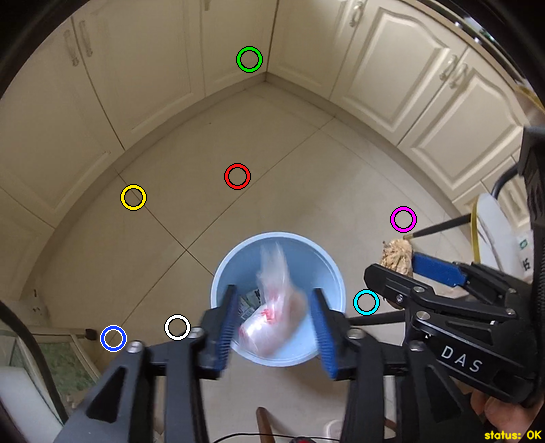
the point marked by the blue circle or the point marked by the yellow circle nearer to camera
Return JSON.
{"value": "point marked by the blue circle"}
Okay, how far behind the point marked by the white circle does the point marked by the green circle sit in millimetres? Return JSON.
{"value_mm": 210}
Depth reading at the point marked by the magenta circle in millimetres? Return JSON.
{"value_mm": 920}
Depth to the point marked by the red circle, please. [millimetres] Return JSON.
{"value_mm": 861}
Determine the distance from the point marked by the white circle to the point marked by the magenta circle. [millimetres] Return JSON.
{"value_mm": 1071}
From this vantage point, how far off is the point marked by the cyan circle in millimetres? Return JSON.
{"value_mm": 747}
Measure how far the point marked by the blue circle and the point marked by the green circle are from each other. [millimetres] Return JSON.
{"value_mm": 1400}
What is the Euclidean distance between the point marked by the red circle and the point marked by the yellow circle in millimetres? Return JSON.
{"value_mm": 456}
